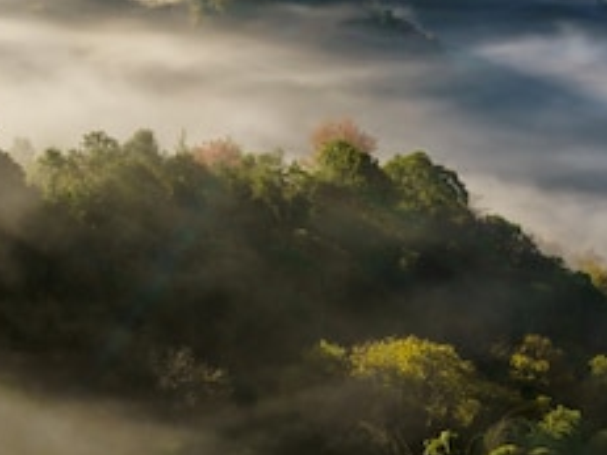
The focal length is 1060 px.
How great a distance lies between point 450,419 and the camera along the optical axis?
55.1 metres

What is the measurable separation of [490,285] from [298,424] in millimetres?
32888

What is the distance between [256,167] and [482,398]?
87.9ft

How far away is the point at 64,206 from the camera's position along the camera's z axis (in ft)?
189

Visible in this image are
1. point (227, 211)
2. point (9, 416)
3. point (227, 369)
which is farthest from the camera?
point (227, 211)

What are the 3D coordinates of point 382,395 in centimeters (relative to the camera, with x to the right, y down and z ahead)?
(381, 832, 5406)

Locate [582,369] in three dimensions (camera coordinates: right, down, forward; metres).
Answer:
(17.88, 9.13, 71.80)

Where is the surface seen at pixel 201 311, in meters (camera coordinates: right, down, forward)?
(-5.86, 4.76, 60.30)

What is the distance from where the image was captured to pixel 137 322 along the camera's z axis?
56.3 metres

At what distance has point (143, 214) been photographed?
62.0 m

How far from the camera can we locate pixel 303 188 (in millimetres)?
79858

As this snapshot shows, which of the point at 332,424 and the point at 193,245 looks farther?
the point at 193,245

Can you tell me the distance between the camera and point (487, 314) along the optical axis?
77212 mm

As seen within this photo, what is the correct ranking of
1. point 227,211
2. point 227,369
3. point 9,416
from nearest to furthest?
1. point 9,416
2. point 227,369
3. point 227,211

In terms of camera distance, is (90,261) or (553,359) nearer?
(90,261)

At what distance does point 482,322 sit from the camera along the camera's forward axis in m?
75.9

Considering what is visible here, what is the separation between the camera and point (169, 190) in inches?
2565

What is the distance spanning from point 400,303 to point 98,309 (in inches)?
977

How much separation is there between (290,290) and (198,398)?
53.2 ft

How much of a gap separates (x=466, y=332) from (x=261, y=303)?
16.7 metres

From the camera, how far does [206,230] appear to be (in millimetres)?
65090

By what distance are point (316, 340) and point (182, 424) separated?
50.8 feet
